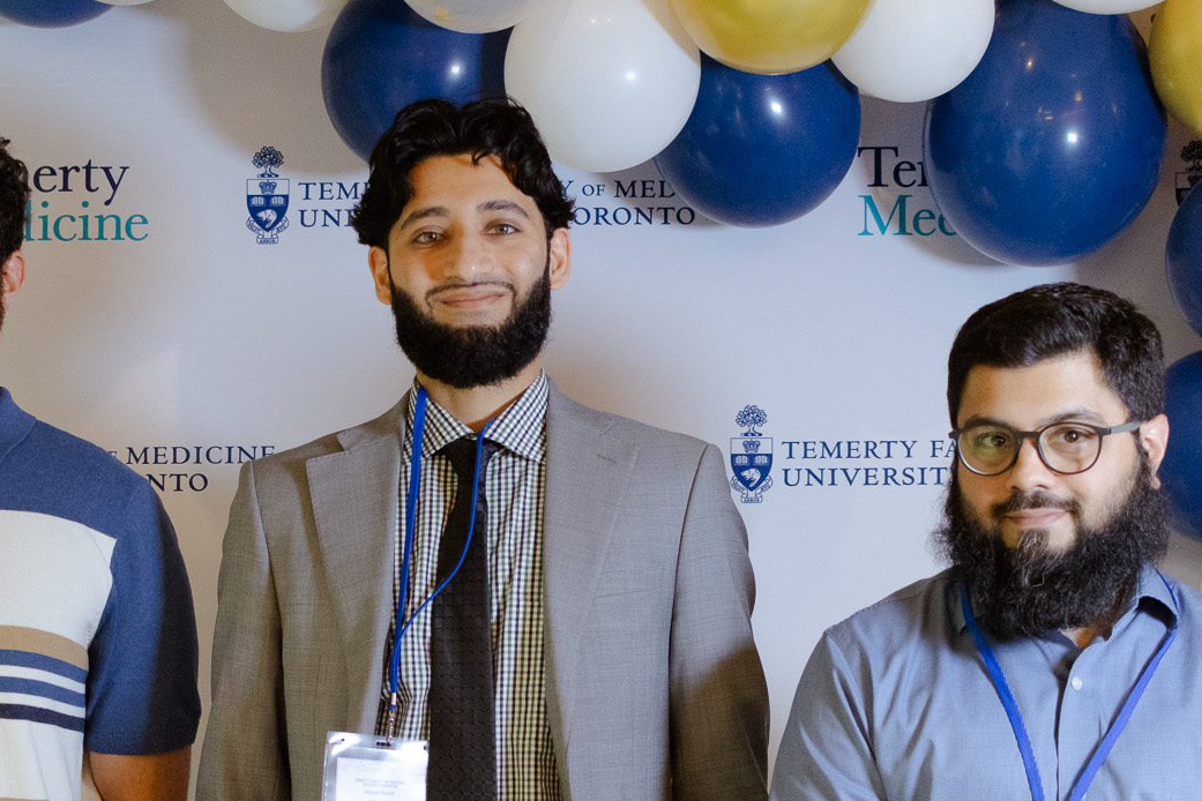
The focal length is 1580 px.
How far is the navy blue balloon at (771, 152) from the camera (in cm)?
244.3
